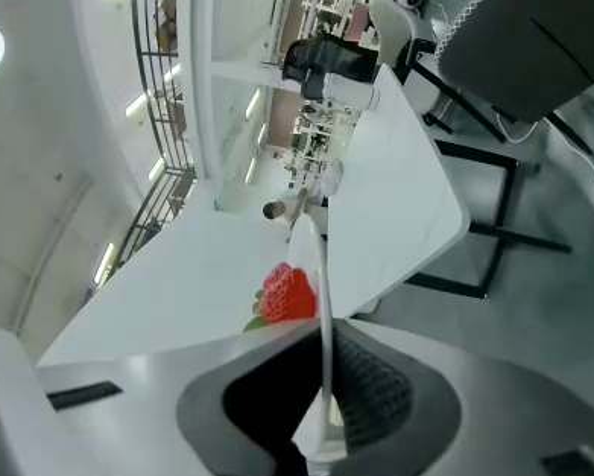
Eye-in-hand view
Prompt: Estimate how far from the lens the table at pixel (406, 192) is. Give it in centimetres. It may not be in the frame, in which case answer "missing".
Response: 43.7

Prompt: Please identify which of the point at (251, 145) and the point at (508, 327) is nearest the camera.
Response: point at (508, 327)

